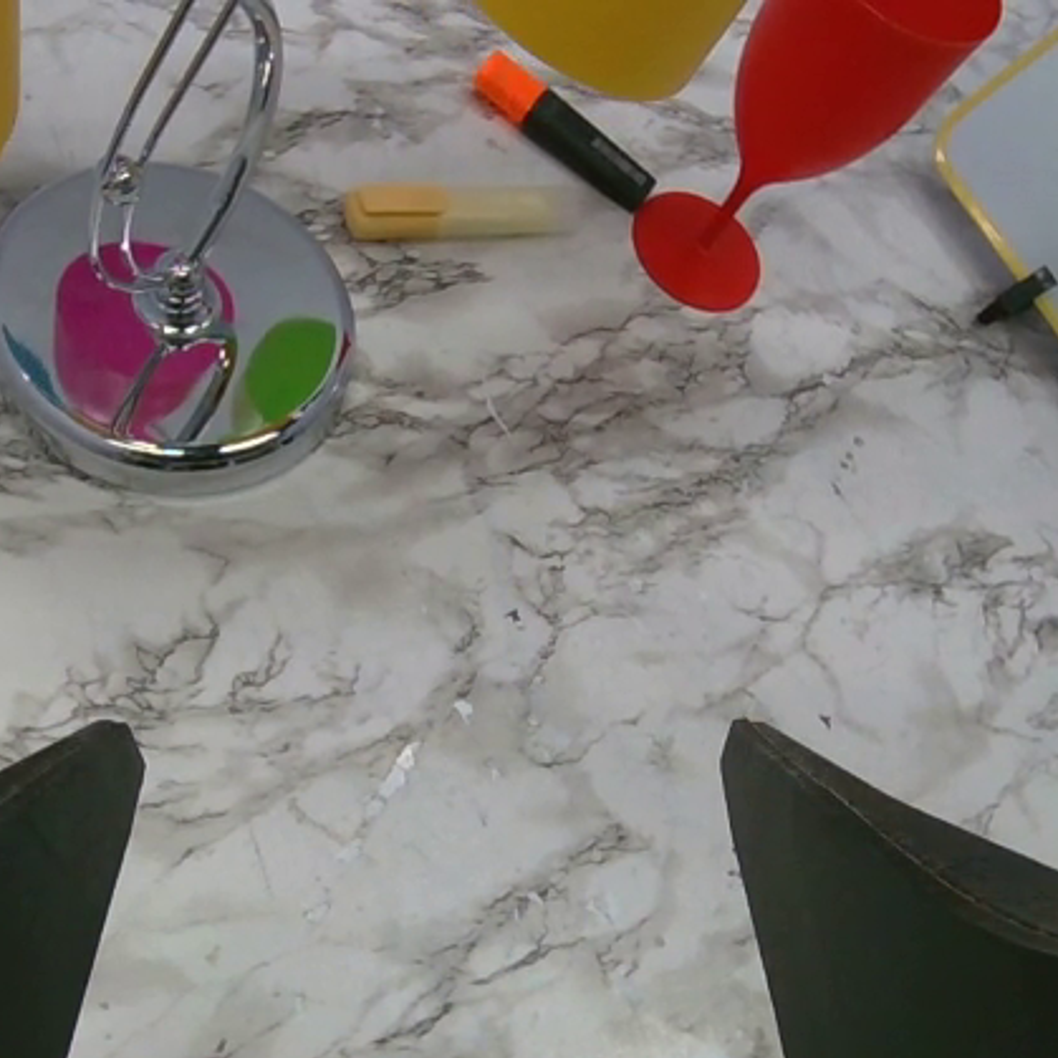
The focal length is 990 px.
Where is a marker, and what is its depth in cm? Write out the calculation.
Pixel: (503, 82)
Opposite edges: (482, 66), (643, 200)
Apparent size = √((643 − 482)² + (200 − 66)²) = 209 px
Physical size ≈ 10.5 cm
Depth = focal length × physical size / apparent size = 990 × 10.5 / 209 = 49.7 cm
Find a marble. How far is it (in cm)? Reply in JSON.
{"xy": [430, 960], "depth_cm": 35.6}
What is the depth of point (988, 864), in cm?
8.9
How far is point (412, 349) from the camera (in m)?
0.441
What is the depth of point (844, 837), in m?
0.102
